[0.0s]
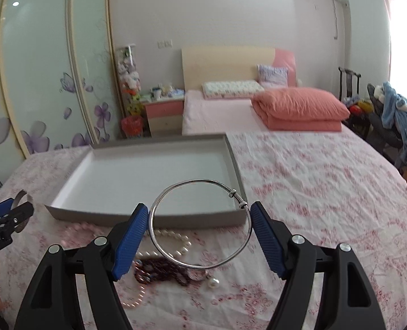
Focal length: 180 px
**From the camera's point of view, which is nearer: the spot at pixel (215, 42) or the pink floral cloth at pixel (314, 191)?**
pink floral cloth at pixel (314, 191)

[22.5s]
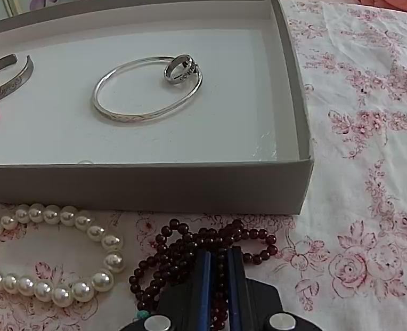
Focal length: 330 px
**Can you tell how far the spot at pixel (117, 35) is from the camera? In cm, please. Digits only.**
27.4

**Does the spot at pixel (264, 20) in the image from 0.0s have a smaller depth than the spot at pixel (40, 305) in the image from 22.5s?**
no

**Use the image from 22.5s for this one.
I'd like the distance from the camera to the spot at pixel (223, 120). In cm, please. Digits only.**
18.5

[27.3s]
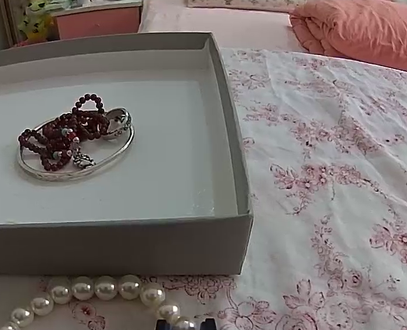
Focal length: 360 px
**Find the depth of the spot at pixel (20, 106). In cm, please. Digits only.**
25.3

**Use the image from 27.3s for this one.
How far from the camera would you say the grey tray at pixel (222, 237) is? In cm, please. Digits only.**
12.5

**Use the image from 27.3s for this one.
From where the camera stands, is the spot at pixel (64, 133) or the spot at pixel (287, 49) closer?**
spot at pixel (64, 133)

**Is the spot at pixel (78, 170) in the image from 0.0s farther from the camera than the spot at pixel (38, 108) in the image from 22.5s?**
yes

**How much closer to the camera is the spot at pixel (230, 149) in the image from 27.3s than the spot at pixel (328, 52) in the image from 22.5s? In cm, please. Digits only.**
5.7

